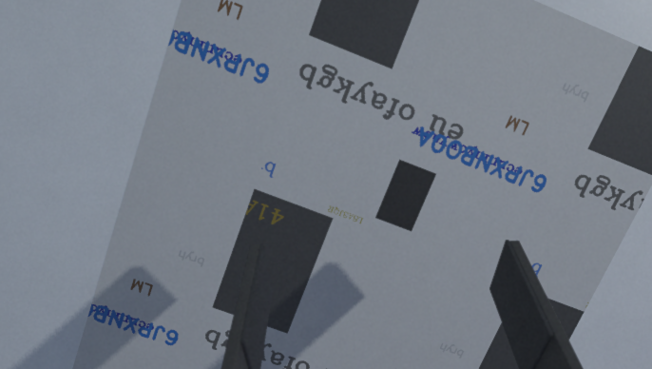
(1) pixel (x=592, y=368) or pixel (x=429, y=42) nearer to camera
Solution: pixel (x=429, y=42)
(2) Now find how far pixel (x=429, y=42) is from pixel (x=642, y=237).
Solution: approximately 12.8 cm
(3) Find the depth of pixel (x=446, y=186).
Solution: approximately 17.1 cm
(4) In this picture, how far from the camera is pixel (x=642, y=237)?
Solution: approximately 17.1 cm
(5) Could you tell me how far apart pixel (x=12, y=156) and pixel (x=114, y=117) really are?
Solution: approximately 4.7 cm
(6) What's the depth of pixel (x=114, y=117) in this frame?
Solution: approximately 17.2 cm
(7) How far back from the lens is pixel (x=12, y=156)?
Solution: approximately 17.7 cm
